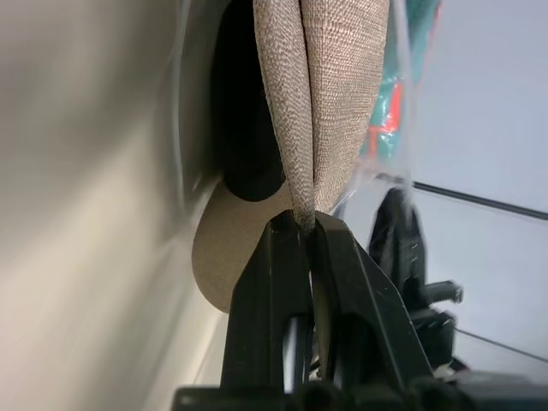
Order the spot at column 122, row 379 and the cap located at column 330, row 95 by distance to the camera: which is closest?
The cap located at column 330, row 95.

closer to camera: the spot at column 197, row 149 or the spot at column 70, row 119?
The spot at column 70, row 119.

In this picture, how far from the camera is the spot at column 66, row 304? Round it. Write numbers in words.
Fourteen centimetres.

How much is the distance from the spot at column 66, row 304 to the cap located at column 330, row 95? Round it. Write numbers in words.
Thirteen centimetres.

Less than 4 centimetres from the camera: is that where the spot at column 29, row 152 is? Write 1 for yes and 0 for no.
0

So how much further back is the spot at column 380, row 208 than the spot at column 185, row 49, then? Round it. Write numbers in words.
Five centimetres.

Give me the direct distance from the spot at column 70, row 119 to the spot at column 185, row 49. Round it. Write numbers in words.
Seven centimetres.

